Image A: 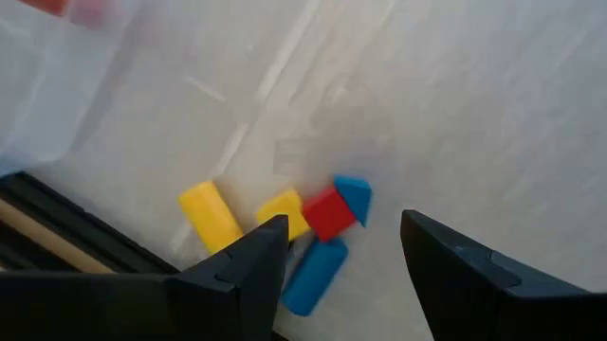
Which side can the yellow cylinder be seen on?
left

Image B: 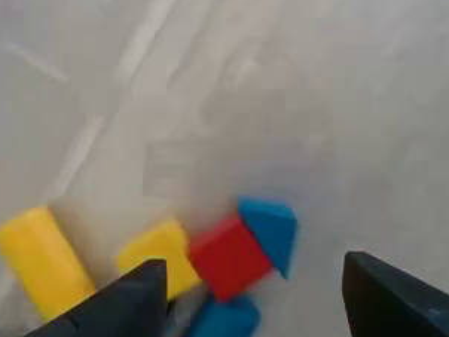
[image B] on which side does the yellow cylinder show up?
left

